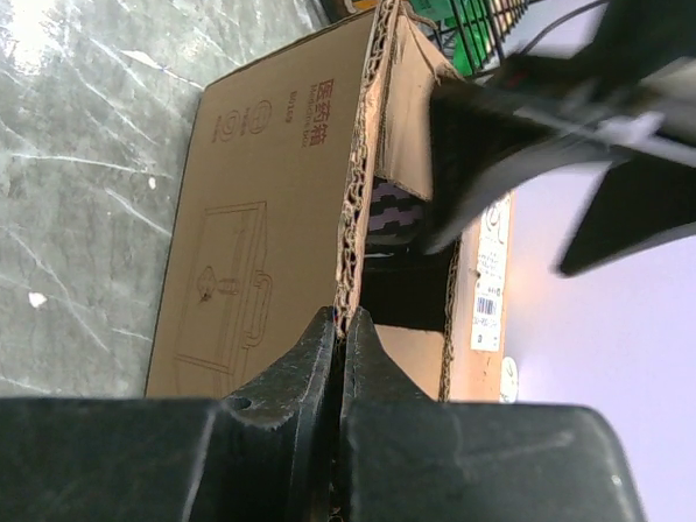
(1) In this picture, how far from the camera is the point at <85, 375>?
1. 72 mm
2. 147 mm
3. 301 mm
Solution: 3
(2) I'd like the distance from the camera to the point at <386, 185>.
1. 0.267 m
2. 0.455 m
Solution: 1
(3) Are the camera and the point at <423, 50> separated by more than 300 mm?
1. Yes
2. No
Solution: 2
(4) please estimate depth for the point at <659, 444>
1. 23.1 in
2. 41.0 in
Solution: 1
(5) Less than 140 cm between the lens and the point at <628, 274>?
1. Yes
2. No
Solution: 1
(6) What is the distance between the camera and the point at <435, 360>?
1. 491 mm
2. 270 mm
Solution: 2
